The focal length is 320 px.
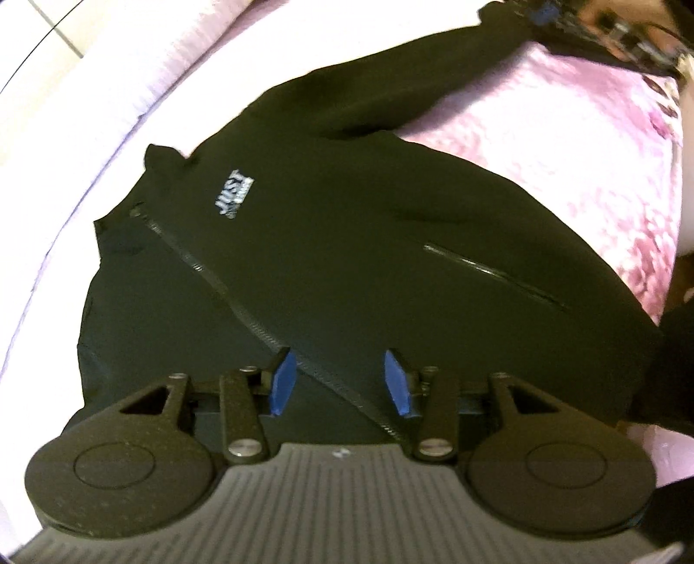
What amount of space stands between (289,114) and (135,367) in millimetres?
325

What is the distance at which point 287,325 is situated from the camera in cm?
25.4

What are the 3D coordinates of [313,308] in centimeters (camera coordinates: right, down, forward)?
(-2.4, 2.1, 25.3)

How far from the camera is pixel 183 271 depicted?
0.31 m

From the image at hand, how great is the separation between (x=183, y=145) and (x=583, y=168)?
1.671 feet

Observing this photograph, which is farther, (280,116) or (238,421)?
(280,116)

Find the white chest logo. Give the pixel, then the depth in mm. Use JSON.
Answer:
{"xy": [234, 193], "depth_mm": 313}

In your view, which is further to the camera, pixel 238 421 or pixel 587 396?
pixel 587 396

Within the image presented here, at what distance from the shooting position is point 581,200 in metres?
0.24

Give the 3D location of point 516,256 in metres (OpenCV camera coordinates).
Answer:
(0.134, -0.020, 0.224)

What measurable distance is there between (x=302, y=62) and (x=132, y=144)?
324 millimetres

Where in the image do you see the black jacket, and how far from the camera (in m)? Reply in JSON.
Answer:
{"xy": [347, 226], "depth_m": 0.269}

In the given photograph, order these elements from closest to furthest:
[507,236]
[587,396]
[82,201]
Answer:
[587,396], [507,236], [82,201]

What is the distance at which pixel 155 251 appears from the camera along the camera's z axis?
33.1cm

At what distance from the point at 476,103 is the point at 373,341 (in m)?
0.28

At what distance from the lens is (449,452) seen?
59 millimetres

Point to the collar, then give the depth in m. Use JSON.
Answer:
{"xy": [163, 154], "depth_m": 0.370}

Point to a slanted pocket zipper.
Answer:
(490, 271)

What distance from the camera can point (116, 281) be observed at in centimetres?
33.4

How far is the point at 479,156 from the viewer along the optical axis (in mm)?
281

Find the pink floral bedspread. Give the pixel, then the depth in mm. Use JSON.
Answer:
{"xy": [564, 143], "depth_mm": 259}

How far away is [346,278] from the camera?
25.4 cm
